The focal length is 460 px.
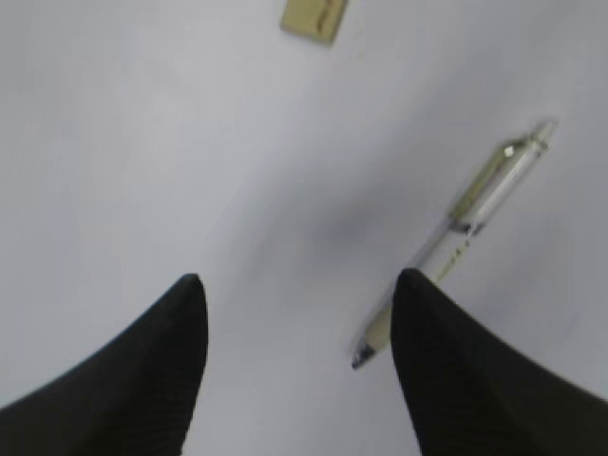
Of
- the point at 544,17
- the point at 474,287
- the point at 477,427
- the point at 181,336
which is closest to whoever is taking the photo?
the point at 477,427

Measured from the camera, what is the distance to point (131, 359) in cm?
8.0

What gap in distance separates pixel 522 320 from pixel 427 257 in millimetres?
63

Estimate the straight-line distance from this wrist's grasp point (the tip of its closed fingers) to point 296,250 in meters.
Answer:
0.093

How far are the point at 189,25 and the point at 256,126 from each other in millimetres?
47

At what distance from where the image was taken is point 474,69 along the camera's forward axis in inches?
7.55

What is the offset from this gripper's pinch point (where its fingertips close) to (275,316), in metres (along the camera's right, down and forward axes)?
(-0.014, 0.026, 0.103)

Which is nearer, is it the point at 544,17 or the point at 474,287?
the point at 544,17

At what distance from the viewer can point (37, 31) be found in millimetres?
184

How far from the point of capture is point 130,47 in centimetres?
18.7

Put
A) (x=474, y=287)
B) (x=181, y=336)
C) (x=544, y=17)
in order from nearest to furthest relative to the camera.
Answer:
1. (x=181, y=336)
2. (x=544, y=17)
3. (x=474, y=287)

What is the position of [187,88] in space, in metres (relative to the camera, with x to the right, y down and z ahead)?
(-0.048, -0.050, 0.192)

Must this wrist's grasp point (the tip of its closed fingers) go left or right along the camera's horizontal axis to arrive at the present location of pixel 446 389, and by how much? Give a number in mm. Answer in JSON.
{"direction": "right", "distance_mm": 27}

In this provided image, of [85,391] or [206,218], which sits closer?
[85,391]

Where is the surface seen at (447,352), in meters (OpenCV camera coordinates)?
(0.026, 0.026, 0.084)

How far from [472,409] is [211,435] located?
0.208 meters

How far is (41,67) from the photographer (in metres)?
0.188

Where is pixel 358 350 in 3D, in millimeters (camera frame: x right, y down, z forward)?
(26, 68, 229)

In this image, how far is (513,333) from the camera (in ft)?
0.757

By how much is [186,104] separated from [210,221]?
5.1 centimetres

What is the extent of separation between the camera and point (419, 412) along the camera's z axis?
0.334 ft

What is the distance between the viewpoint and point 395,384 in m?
0.238

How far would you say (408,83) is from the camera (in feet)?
0.632

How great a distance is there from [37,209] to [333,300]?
13.9 cm

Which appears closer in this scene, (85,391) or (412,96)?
(85,391)

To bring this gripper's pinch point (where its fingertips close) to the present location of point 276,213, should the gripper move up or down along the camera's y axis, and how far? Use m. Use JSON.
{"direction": "up", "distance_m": 0.024}

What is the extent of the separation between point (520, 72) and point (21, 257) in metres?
0.230
